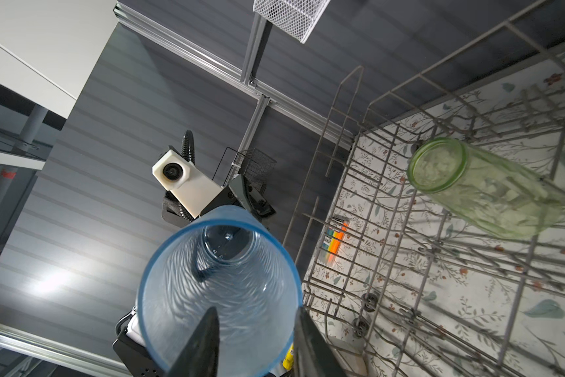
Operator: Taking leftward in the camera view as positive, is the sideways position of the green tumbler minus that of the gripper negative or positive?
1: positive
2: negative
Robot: 2: negative
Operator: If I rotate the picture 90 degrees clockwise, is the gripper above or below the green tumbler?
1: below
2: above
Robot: 2: above
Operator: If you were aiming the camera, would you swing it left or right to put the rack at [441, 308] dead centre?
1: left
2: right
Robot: 2: right
